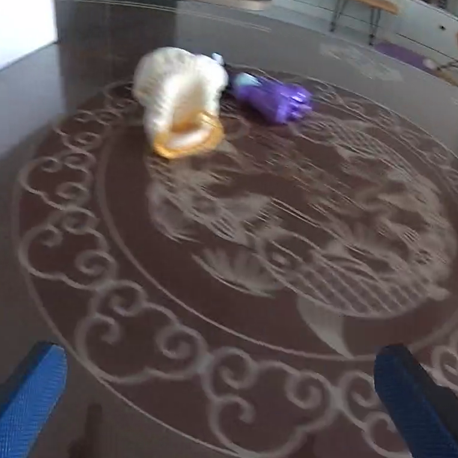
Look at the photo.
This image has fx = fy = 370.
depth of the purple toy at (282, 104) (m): 0.286
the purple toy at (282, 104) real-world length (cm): 7.1
